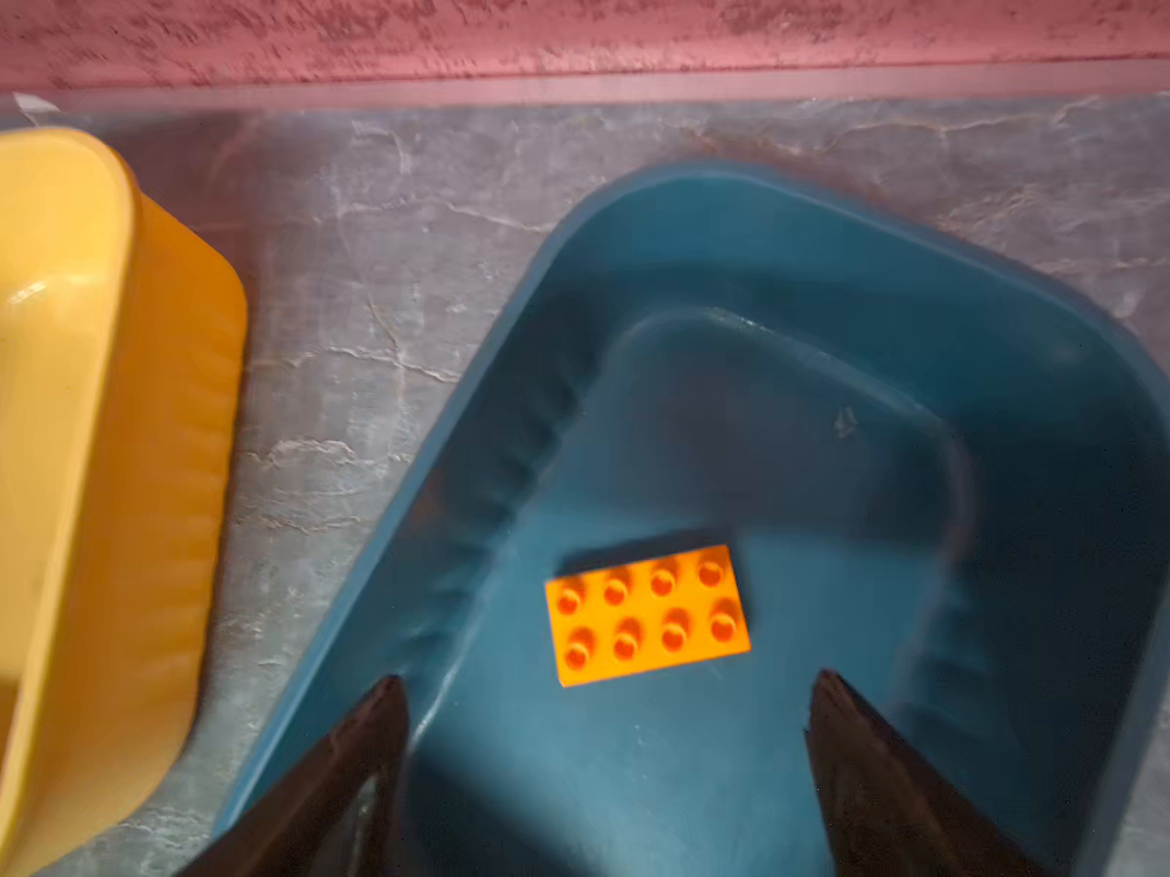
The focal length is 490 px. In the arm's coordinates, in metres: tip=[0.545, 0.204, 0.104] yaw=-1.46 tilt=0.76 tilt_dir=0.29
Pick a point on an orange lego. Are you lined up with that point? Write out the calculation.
Orange lego: pixel (645, 616)
Where the gripper would land if lowered vertically: (631, 653)
Gap right in the image ≈ 0.005 m
Gap up in the image ≈ 0.009 m
Image right, in the arm's axes = (cos(yaw), sin(yaw)) = (cos(-1.46), sin(-1.46)) = (0.111, -0.994)
Image up, in the arm's axes = (-sin(yaw), cos(yaw)) = (0.994, 0.111)
Move = gap right × image right + gap up × image up = 0.005 × (0.111, -0.994) + 0.009 × (0.994, 0.111) = (0.010, -0.004) m
Goal = tip + move = (0.545, 0.204) + (0.010, -0.004) = (0.555, 0.200) m
Distance to move = √(0.010² + (-0.004)²) = 0.011 m
Lined up (within 0.02 m)? 0.011 < 0.02, so yes
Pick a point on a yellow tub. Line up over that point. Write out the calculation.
Yellow tub: pixel (75, 308)
Where the gripper would land if lowered vertically: (631, 653)
Gap right in the image ≈ -0.266 m
Gap up in the image ≈ 0.140 m
Image right, in the arm's axes = (cos(yaw), sin(yaw)) = (cos(-1.46), sin(-1.46)) = (0.111, -0.994)
Image up, in the arm's axes = (-sin(yaw), cos(yaw)) = (0.994, 0.111)
Move = gap right × image right + gap up × image up = -0.266 × (0.111, -0.994) + 0.140 × (0.994, 0.111) = (0.110, 0.280) m
Goal = tip + move = (0.545, 0.204) + (0.110, 0.280) = (0.655, 0.484) m
Distance to move = √(0.110² + 0.280²) = 0.301 m
Lined up already (within 0.02 m)? 0.301 ≥ 0.02, so no
